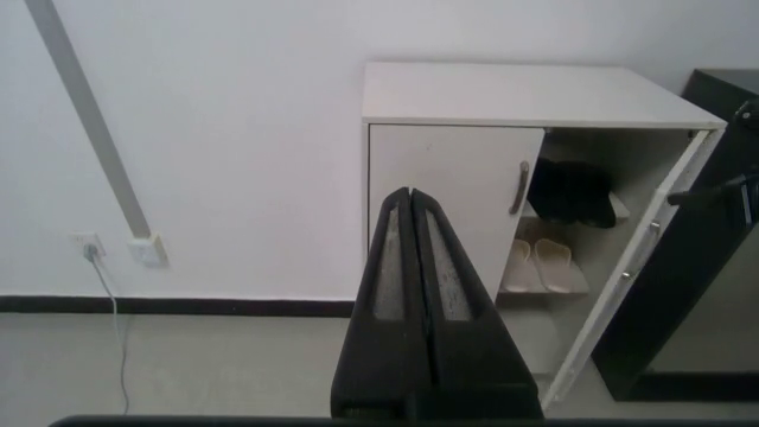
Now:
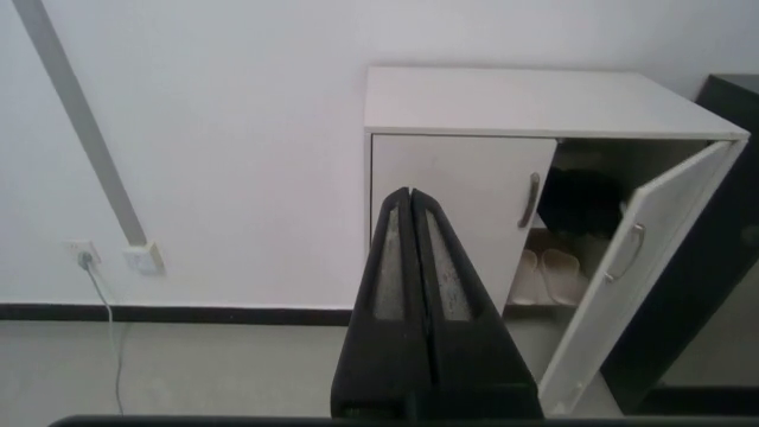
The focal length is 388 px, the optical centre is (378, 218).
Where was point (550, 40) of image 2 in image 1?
[541, 36]
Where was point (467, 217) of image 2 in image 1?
[461, 205]
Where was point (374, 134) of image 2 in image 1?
[371, 124]
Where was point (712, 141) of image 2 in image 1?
[693, 131]
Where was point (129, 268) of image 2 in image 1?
[133, 261]
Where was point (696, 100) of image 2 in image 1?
[682, 94]
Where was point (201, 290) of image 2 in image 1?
[203, 282]
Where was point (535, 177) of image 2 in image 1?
[524, 166]
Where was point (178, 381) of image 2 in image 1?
[181, 371]
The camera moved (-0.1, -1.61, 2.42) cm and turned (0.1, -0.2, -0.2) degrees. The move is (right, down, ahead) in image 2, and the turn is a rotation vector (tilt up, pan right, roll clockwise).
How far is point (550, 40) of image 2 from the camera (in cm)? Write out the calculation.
Same point in image 1: (541, 36)
Lens distortion: small
With the camera's turn undone = (541, 36) rotated by (-0.1, 0.2, 0.2) degrees = (543, 37)
Parallax in x = 543 - 550 = -7 px, too small to triangulate
Estimated depth ≈ 63.1 cm
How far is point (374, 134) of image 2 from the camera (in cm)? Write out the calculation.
Same point in image 1: (371, 124)
Lens distortion: small
With the camera's turn undone = (371, 124) rotated by (-0.1, 0.2, 0.2) degrees = (373, 125)
Parallax in y = 125 - 134 = -9 px, too small to triangulate
Estimated depth ≈ 43.9 cm
